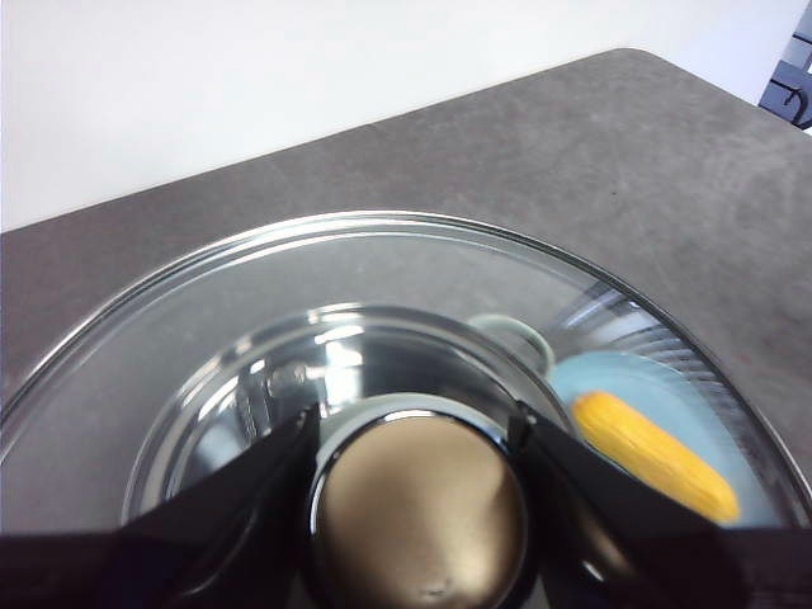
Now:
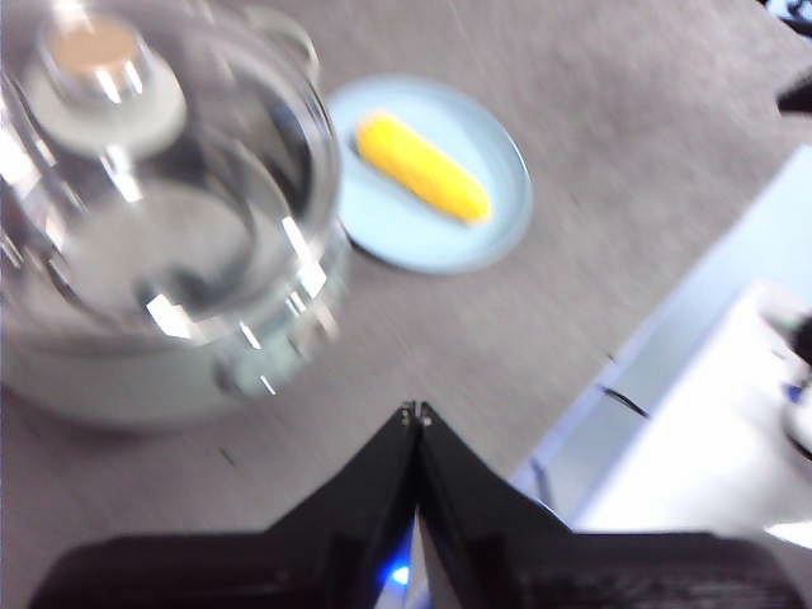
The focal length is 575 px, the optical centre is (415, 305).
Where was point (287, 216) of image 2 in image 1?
hidden
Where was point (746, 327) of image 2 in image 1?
out of view
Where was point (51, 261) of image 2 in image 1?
hidden
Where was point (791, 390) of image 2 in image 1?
out of view
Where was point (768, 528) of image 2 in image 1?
out of view
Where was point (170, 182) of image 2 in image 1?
hidden
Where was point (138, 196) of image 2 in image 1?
hidden
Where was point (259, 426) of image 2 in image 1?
out of view
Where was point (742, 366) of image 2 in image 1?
out of view
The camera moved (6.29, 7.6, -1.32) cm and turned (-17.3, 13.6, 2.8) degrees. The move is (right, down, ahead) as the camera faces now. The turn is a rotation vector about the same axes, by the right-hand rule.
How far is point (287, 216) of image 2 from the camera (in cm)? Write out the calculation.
Same point in image 1: hidden, so can't triangulate
Estimated depth ≈ 42.3 cm
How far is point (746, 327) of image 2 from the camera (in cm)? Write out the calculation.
Same point in image 1: out of view, so can't triangulate
Estimated depth ≈ 56.1 cm
